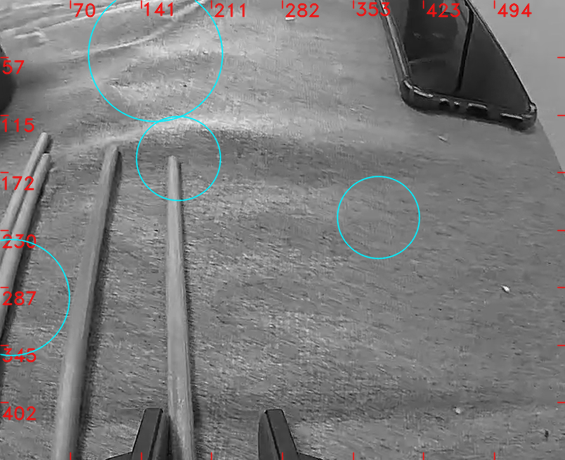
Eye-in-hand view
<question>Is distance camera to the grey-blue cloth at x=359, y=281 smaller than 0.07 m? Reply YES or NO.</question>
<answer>NO</answer>
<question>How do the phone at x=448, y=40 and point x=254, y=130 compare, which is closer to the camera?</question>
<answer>Point x=254, y=130</answer>
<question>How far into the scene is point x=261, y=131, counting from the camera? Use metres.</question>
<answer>0.185 m</answer>
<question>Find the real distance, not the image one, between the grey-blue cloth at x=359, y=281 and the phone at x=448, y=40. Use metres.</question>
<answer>0.180 m</answer>
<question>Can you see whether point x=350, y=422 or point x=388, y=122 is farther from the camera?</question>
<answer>Point x=388, y=122</answer>
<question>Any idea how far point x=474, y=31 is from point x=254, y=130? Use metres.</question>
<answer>0.179 m</answer>
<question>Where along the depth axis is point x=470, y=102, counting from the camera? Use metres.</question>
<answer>0.200 m</answer>
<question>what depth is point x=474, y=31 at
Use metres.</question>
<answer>0.244 m</answer>
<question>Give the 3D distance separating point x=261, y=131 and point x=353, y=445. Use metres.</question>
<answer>0.130 m</answer>
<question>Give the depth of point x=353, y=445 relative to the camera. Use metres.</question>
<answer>0.115 m</answer>
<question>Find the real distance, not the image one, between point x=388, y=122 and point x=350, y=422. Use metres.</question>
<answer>0.135 m</answer>
